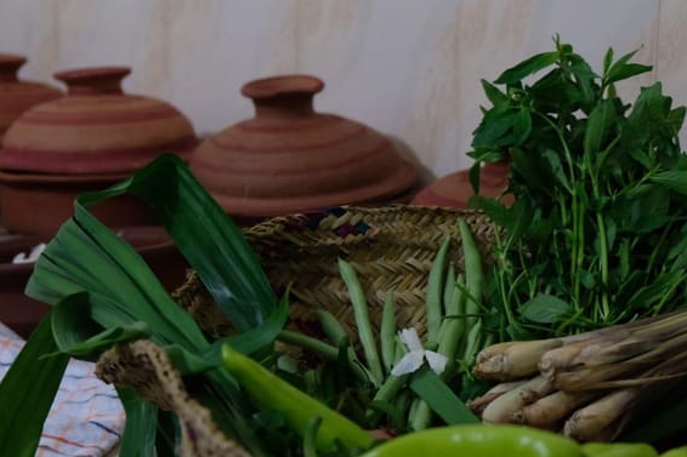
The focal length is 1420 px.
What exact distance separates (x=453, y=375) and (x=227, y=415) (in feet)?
0.74

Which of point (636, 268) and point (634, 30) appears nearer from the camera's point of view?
point (636, 268)

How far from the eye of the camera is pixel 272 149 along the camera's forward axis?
57.5 inches

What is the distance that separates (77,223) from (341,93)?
661mm

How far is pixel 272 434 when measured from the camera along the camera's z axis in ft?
2.96

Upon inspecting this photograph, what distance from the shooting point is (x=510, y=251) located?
1074 millimetres

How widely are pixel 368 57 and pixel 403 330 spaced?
594 millimetres

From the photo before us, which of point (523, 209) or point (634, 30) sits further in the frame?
point (634, 30)

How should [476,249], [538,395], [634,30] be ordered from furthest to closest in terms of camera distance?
[634,30]
[476,249]
[538,395]

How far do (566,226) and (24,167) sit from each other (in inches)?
32.7

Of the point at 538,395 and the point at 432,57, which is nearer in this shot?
the point at 538,395

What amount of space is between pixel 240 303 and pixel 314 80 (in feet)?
1.55

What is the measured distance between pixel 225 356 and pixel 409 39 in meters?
0.77

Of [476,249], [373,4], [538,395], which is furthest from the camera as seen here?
[373,4]

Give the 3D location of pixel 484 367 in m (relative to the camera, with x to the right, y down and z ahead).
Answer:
(0.09, 0.09, 0.95)

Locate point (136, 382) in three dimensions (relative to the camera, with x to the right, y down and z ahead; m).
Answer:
(-0.13, 0.10, 0.92)

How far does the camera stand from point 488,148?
1046 millimetres

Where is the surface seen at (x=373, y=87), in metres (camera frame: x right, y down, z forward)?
(0.03, -0.16, 1.63)

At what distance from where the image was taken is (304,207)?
4.69ft

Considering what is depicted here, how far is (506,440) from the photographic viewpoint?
2.38ft

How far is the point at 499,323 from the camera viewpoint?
40.8 inches

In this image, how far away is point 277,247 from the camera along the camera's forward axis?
115 cm

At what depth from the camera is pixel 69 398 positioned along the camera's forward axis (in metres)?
1.26
